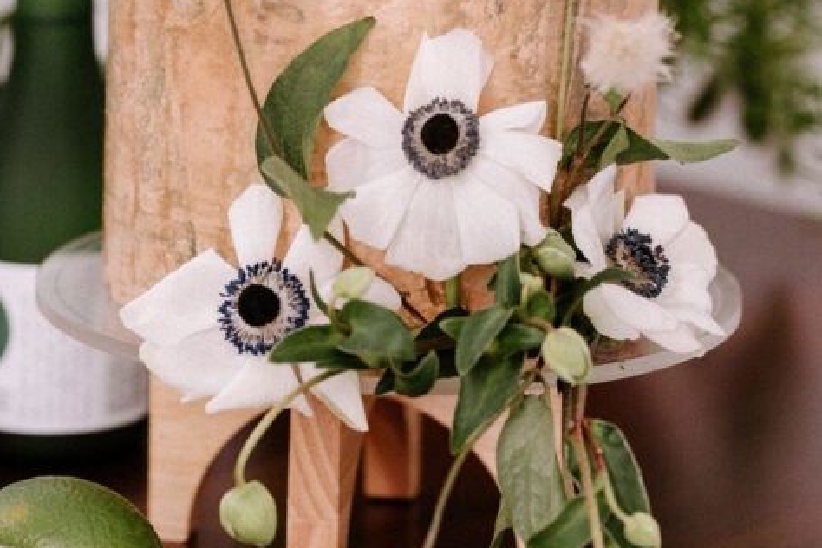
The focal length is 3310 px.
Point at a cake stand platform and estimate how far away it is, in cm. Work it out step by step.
Pixel: (309, 436)
Edges: (44, 313), (725, 339)
Span in the image = √((725 − 44)² + (339 − 313)²) = 681 px
Physical span ≈ 19.7 cm
Distance from the camera = focal length × physical span / span in the image = 3310 × 19.7 / 681 = 95.8 cm
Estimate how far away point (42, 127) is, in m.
1.034
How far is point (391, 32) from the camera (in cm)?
90.1
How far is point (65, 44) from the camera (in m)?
1.039
